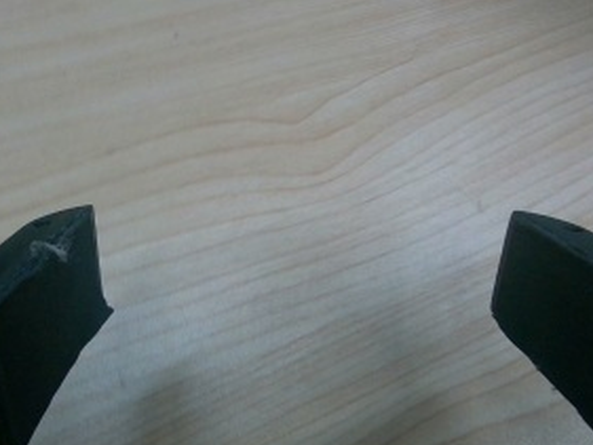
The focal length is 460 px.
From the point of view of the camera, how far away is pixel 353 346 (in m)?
0.120

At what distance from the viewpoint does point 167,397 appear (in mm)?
112

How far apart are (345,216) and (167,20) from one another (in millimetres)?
129

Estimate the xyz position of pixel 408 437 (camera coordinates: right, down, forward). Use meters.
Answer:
(0.026, 0.050, 0.109)

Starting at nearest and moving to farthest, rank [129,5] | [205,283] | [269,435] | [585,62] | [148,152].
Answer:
[269,435] < [205,283] < [148,152] < [585,62] < [129,5]

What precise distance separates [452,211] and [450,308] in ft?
0.108

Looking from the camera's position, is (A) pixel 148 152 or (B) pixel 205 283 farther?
(A) pixel 148 152

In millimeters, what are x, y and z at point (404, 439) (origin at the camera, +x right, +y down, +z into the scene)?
(25, 50, 108)

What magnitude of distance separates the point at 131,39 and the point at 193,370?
0.487 ft

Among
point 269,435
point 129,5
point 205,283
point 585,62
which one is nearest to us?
point 269,435

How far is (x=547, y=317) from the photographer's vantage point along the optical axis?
8.6 cm

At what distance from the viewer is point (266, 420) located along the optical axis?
11.0 centimetres

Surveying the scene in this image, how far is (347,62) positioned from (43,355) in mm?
156

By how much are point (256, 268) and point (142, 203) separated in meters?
0.044

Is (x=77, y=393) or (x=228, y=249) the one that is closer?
(x=77, y=393)

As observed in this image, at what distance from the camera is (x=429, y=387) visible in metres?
0.115

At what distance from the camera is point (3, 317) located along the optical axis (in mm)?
62

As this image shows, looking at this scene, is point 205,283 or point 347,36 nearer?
point 205,283

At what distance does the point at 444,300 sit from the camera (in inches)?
5.06

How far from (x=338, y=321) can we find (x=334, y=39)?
0.411 ft

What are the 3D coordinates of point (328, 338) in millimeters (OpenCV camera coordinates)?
(8, 30, 121)

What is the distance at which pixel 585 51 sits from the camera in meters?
0.191

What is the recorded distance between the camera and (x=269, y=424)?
0.109 metres
